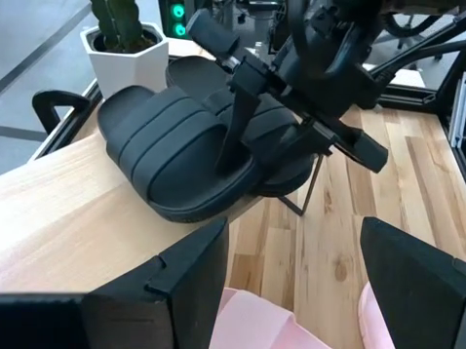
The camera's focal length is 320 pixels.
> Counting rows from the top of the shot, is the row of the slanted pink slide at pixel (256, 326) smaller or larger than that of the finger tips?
larger
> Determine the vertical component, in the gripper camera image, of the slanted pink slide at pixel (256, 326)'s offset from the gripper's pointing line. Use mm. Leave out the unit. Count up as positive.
-219
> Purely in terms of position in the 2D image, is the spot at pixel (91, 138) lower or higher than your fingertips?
higher
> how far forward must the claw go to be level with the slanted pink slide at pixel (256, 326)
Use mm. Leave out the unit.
177
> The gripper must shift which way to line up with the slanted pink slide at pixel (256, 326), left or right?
left
